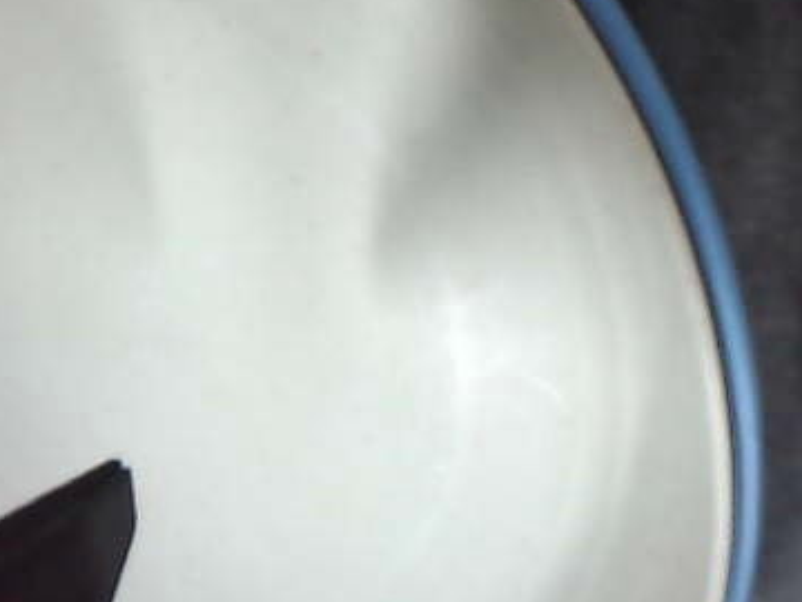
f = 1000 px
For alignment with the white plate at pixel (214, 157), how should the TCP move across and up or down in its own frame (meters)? Left: 0.046 metres, then up: 0.028 metres
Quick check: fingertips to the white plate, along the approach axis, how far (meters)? About 0.049 metres
